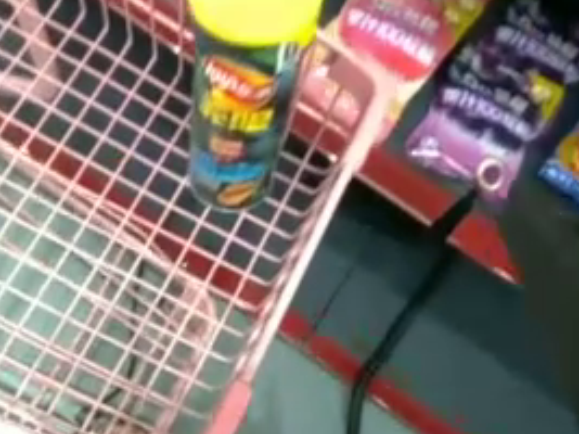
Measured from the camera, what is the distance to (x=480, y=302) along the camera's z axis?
1.106m

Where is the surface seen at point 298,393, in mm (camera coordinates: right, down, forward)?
(11, 271, 1090)

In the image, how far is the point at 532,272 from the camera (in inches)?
4.87

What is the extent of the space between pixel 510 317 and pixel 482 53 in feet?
1.637

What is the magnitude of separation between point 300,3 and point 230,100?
0.069 meters

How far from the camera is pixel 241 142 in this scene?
43.9cm

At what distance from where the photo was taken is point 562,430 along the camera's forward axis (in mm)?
1098

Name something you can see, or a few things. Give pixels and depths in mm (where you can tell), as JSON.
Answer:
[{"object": "cart", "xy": [53, 267]}, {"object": "upright can", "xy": [256, 79], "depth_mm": 381}]

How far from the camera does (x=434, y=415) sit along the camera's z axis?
105.1cm

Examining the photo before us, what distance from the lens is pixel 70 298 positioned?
1.001m

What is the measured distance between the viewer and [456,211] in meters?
0.707

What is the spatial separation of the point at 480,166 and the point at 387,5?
178 mm

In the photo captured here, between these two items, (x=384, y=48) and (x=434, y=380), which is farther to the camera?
(x=434, y=380)

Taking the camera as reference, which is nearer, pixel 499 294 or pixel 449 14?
pixel 449 14

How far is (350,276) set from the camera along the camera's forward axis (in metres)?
1.066

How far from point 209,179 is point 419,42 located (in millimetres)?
317

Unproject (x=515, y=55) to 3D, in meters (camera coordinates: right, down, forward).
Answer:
(0.223, -0.162, 0.759)

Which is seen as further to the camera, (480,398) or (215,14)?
(480,398)
